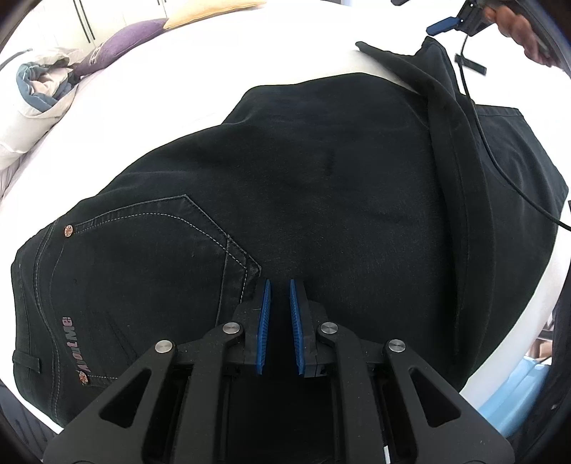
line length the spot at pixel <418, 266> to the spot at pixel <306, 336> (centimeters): 9.8
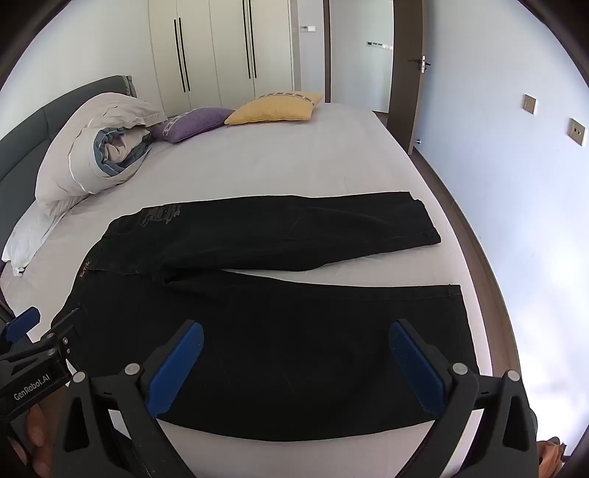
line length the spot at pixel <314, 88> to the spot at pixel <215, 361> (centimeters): 329.0
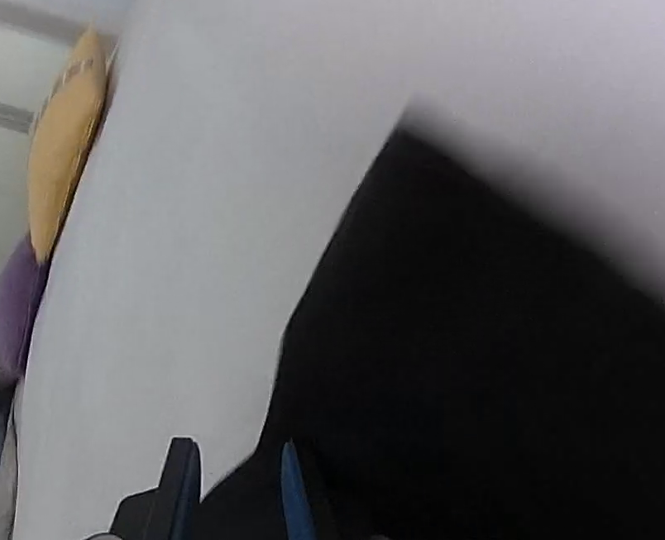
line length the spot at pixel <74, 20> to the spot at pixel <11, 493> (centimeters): 267.8
